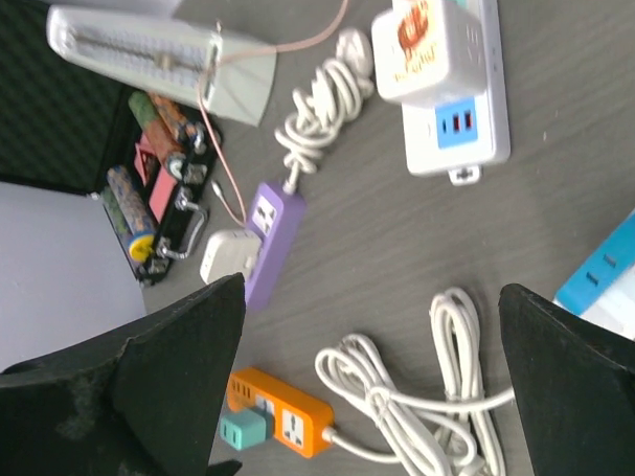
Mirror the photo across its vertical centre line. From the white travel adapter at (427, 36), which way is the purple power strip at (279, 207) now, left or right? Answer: right
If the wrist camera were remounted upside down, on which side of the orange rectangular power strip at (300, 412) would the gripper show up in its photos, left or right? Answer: left
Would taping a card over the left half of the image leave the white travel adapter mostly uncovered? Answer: yes
